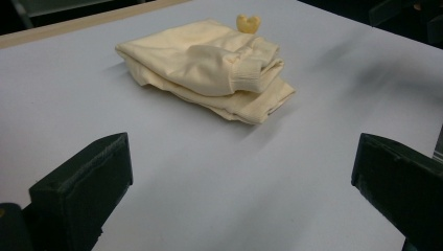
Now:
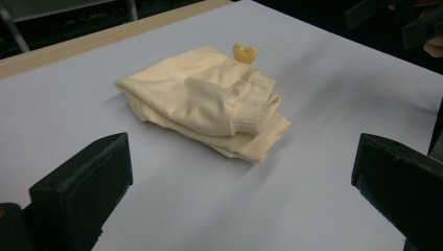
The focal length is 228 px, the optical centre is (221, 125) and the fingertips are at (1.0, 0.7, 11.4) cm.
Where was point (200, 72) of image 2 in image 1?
[202, 43]
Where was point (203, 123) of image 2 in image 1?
[201, 80]
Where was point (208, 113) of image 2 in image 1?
[206, 70]
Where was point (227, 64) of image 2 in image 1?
[230, 35]
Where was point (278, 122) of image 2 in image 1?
[280, 88]
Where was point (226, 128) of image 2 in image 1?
[224, 84]
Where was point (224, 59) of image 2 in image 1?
[227, 31]
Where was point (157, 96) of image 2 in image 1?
[156, 59]
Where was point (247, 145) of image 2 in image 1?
[246, 106]
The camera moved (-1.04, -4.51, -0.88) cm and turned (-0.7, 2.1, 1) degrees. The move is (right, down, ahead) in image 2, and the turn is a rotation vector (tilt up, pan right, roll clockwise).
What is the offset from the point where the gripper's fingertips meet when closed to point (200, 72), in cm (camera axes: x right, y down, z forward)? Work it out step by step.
In image 1: (202, 43)
Lens distortion: small
Corrected for the turn = (202, 43) rotated by (0.7, -2.1, -1) degrees = (192, 40)
Shift in y = 40 - 72 = -32 px
Pixels from centre = 40 - 125 = -85 px
Depth = (focal length · move down - pixels from centre · move ahead) / shift = (228 · (-4.51) - (-85) · (-0.88)) / (-32) = (-1028.28 - 74.8) / (-32) = -1103.08 / (-32) = 34.5 cm
Right of the camera = (x - centre x) · depth / focal length = (200 - 221) · 34.5 / 228 = -3.2 cm
Down from the camera = (y - centre y) · depth / focal length = (72 - 125) · 34.5 / 228 = -8.0 cm
Offset = (right, down, depth) - fingertips = (-3.2, -8.0, 34.5) - (1.0, 0.7, 11.4) = (-4.2, -8.7, 23.1) cm
Between the fingers? no
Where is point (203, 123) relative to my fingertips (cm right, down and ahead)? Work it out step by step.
In image 1: (201, 80)
Lens distortion: small
Corrected for the turn = (201, 80) rotated by (0.7, -2.1, -1) degrees = (192, 77)
Shift in y = 77 - 123 = -46 px
Pixels from centre = 77 - 125 = -48 px
Depth = (focal length · move down - pixels from centre · move ahead) / shift = (228 · (-4.51) - (-48) · (-0.88)) / (-46) = (-1028.28 - 42.24) / (-46) = -1070.52 / (-46) = 23.3 cm
Right of the camera = (x - centre x) · depth / focal length = (203 - 221) · 23.3 / 228 = -1.8 cm
Down from the camera = (y - centre y) · depth / focal length = (123 - 125) · 23.3 / 228 = -0.2 cm
Offset = (right, down, depth) - fingertips = (-1.8, -0.2, 23.3) - (1.0, 0.7, 11.4) = (-2.8, -0.9, 11.9) cm
Between the fingers? no
